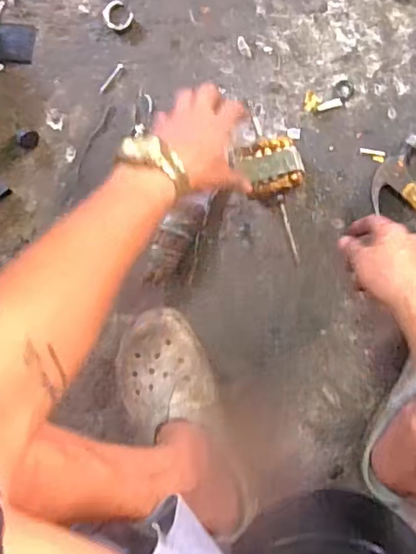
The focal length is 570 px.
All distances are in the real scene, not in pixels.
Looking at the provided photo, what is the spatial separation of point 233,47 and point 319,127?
0.486 ft

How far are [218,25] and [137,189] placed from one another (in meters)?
0.327

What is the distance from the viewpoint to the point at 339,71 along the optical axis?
2.182ft

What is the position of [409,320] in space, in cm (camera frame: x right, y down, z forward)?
(17.0, 3.6, 47.2)

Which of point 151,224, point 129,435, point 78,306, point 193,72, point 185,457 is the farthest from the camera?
point 129,435

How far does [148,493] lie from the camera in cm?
58.8

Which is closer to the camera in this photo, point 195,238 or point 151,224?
point 151,224

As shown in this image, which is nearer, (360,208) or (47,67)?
(360,208)

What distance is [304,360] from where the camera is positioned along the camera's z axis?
0.716 meters

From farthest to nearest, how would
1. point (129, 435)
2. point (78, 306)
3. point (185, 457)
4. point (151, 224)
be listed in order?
point (129, 435)
point (185, 457)
point (151, 224)
point (78, 306)

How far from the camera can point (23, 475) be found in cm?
44.6

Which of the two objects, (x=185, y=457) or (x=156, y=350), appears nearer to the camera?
(x=185, y=457)

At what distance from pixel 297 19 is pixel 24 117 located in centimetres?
37.3

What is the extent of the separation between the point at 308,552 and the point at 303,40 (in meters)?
0.583

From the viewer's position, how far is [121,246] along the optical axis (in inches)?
16.88

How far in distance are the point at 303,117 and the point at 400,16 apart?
170 mm

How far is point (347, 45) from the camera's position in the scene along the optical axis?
2.161 ft

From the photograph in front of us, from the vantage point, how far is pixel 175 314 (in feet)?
2.382

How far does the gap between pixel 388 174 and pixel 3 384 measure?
1.591 ft

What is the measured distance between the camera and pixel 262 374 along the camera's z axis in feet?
2.385

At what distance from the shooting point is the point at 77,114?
745mm

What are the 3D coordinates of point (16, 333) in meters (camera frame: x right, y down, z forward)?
(-0.103, 0.029, 0.335)

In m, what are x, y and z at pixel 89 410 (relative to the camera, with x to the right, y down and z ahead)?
(-0.148, 0.169, 0.797)
